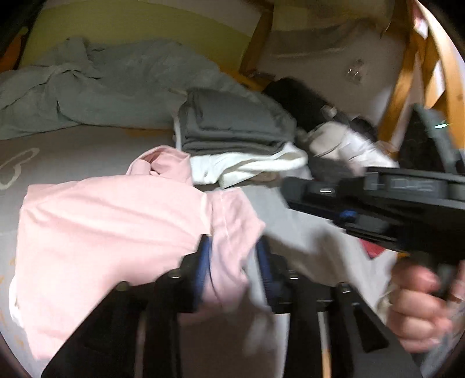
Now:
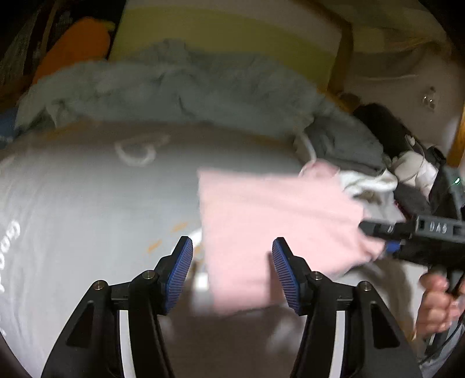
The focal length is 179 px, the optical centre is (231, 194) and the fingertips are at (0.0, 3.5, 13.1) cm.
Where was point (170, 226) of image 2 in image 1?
[9, 258]
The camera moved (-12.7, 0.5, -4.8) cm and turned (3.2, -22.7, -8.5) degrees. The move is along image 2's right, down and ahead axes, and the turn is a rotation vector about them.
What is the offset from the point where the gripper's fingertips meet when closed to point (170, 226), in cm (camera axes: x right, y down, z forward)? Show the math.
Match in image 1: (9, 258)
Lens distortion: too large to triangulate
Depth by eye ≈ 17.4 cm
Right of the camera ≈ -6.3 cm
Down from the camera ≈ 3.2 cm
From the fingertips = (right, down, depth) - fingertips = (-6.3, 3.2, 17.4) - (0.0, 3.5, 13.1) = (-6.3, -0.3, 4.3) cm
Is that point where the fingertips would close? no
